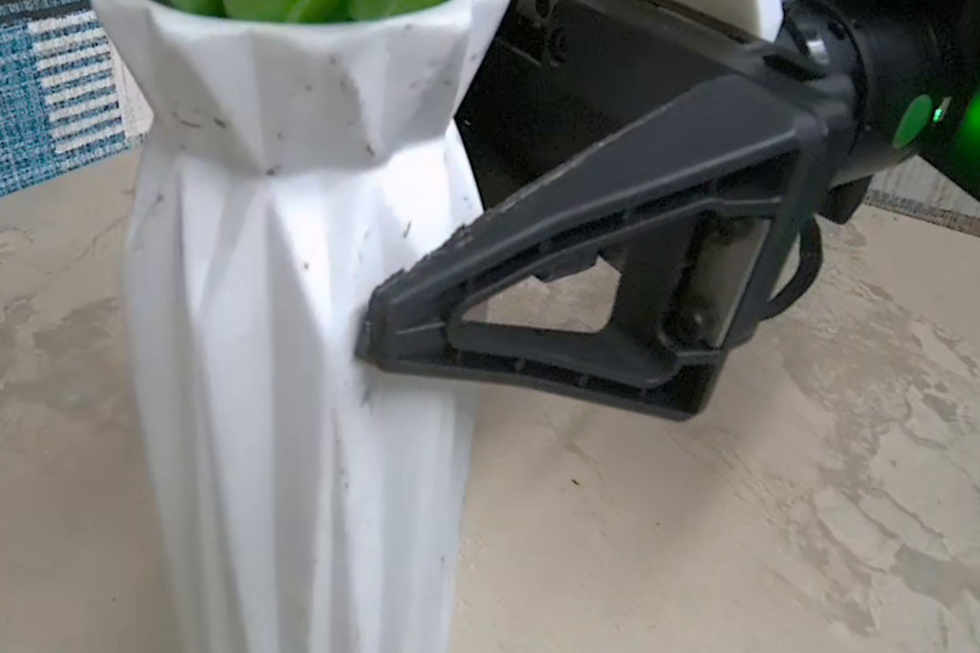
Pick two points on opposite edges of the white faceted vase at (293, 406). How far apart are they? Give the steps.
True span ≈ 7.6 cm
Endpoints: (139, 402), (471, 411)
Apparent span = sqrt((471 - 139)^2 + (411 - 402)^2) = 332 px
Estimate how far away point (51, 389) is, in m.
0.42
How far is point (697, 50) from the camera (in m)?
0.15
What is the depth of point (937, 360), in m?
0.46
